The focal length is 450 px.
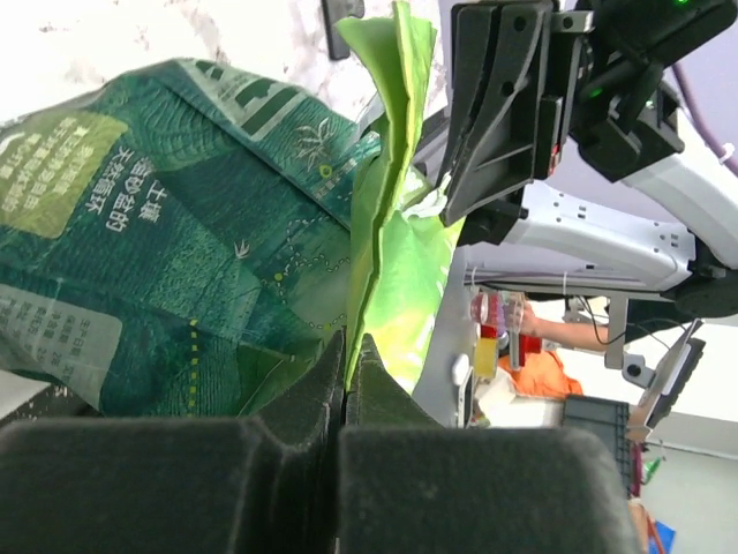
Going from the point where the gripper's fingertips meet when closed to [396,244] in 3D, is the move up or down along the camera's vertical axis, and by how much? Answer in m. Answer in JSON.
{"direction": "up", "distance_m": 0.034}

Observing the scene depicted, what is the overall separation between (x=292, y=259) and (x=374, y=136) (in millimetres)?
77

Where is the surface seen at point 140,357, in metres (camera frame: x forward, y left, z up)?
(0.142, 0.074, -0.024)

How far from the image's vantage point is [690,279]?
18.78 inches

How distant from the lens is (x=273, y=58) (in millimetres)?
341

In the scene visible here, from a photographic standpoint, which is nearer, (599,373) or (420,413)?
(420,413)

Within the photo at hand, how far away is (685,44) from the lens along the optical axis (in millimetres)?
287

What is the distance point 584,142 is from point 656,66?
0.065m

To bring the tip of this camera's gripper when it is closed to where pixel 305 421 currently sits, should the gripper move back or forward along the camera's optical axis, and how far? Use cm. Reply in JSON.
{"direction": "back", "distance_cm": 7.3}

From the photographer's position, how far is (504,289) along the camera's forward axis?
872mm

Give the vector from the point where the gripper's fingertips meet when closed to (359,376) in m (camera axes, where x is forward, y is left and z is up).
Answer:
(-0.048, -0.003, -0.002)

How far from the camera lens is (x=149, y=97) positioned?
15.5 cm

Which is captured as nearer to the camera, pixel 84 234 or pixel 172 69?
pixel 84 234

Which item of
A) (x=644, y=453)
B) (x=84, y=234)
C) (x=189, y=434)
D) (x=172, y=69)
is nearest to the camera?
(x=189, y=434)

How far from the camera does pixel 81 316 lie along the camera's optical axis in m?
0.138

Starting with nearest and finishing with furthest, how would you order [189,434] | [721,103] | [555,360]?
[189,434] → [721,103] → [555,360]

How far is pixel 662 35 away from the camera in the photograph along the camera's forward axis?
0.280 m

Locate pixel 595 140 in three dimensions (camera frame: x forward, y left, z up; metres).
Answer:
(0.340, -0.170, 0.108)

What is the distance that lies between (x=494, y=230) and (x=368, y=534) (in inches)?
18.85

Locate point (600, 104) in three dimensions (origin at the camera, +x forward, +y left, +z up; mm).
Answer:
(331, -169, 131)

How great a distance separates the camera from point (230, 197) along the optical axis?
16.0cm

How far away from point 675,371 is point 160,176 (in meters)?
0.716

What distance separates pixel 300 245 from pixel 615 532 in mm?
147

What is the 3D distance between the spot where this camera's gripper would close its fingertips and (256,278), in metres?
0.041

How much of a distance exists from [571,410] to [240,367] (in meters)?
2.811

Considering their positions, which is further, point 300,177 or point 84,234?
point 300,177

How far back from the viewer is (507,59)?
251 mm
